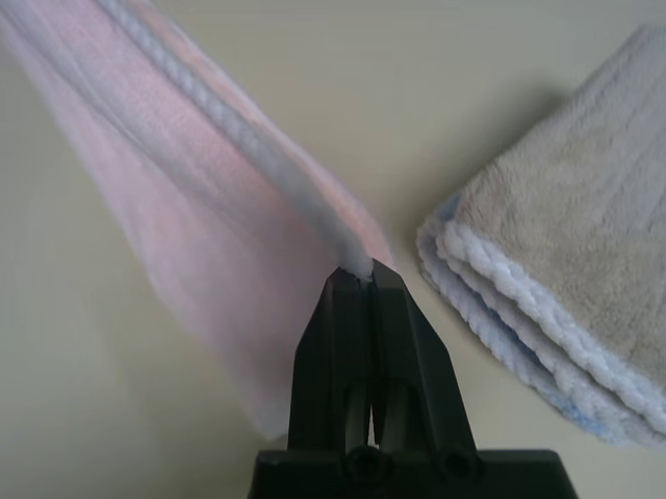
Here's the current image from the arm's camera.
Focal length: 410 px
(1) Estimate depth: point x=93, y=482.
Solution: Approx. 17 centimetres
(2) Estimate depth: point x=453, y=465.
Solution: Approx. 6 centimetres
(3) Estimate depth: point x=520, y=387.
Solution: Approx. 20 centimetres
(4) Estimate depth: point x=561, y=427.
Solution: Approx. 19 centimetres
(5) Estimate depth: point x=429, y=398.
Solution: Approx. 8 centimetres
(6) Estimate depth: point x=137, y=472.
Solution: Approx. 17 centimetres
